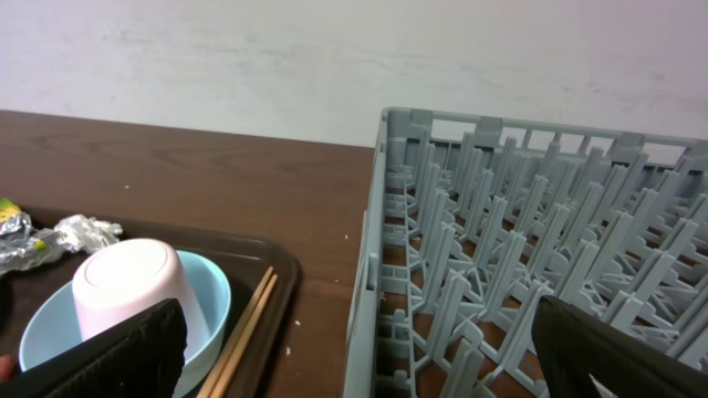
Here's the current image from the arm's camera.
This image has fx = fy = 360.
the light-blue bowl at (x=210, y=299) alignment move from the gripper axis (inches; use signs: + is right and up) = -4, -4
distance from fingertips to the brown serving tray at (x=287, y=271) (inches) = 10
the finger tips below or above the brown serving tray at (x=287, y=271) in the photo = below
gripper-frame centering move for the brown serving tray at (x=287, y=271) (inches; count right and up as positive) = -2, -5
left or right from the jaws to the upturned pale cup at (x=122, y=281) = left
